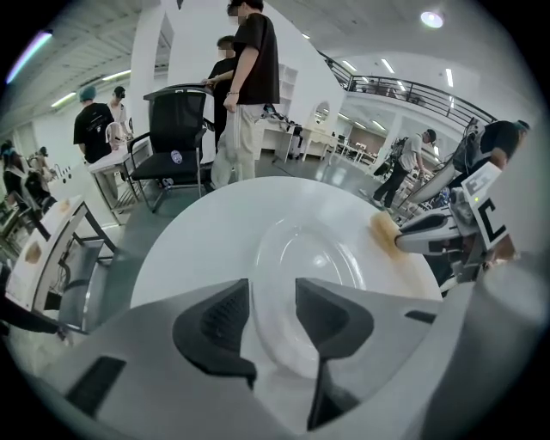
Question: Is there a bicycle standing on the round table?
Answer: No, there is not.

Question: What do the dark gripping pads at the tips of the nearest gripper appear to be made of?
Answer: The dark gripping pads appear to be made of rubber or a similar flexible material.

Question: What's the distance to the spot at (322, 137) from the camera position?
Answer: 280.5cm

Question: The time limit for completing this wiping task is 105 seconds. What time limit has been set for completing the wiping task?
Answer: The time limit for the wiping task is 105 seconds.

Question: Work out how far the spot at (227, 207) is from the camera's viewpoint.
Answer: 19.6cm

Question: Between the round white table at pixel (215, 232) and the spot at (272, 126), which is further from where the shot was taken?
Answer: The spot at (272, 126)

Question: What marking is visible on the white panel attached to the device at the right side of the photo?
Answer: The white panel bears a black, angular, bracket-like marking.

